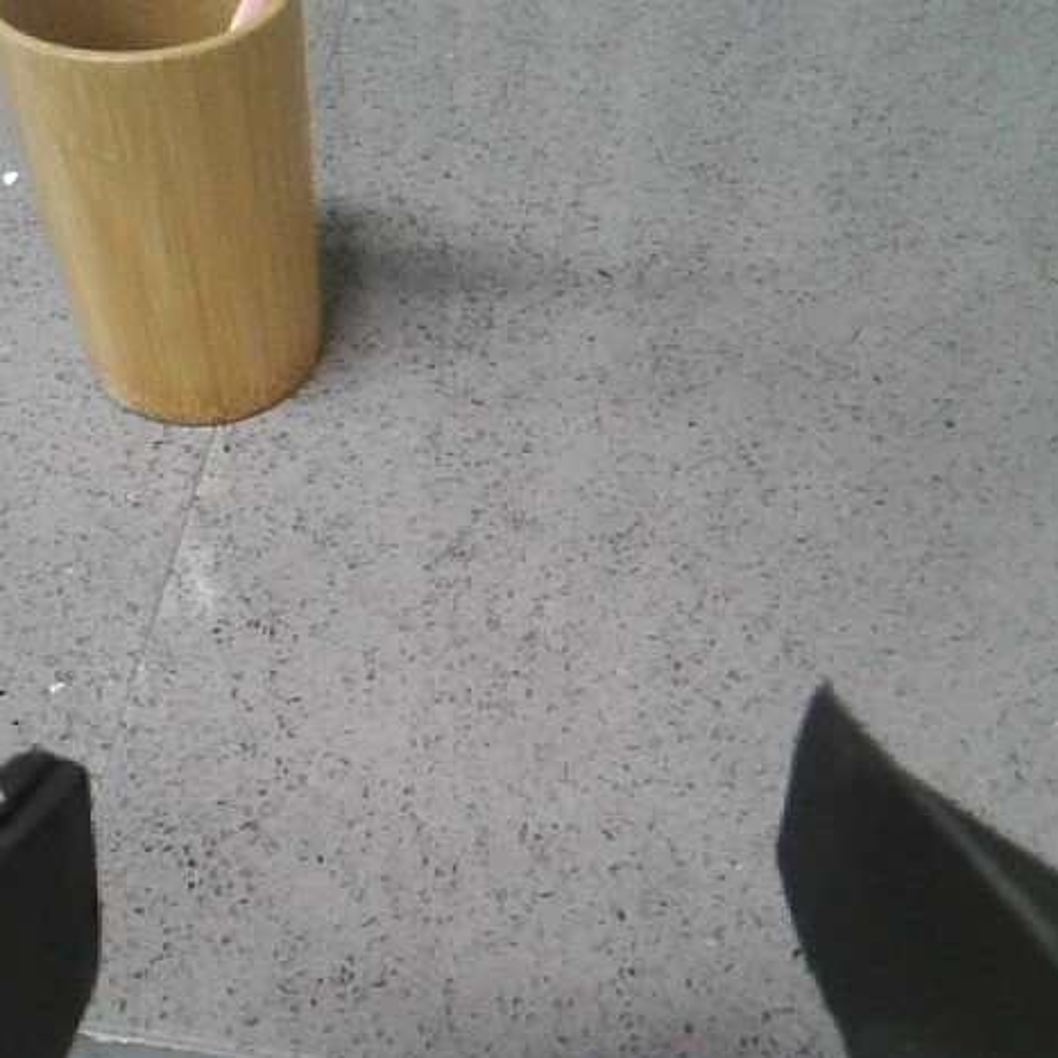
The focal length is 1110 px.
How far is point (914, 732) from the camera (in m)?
0.30
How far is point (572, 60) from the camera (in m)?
0.48
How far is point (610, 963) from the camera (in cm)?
26.8
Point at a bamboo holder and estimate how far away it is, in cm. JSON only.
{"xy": [161, 123], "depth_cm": 27.3}
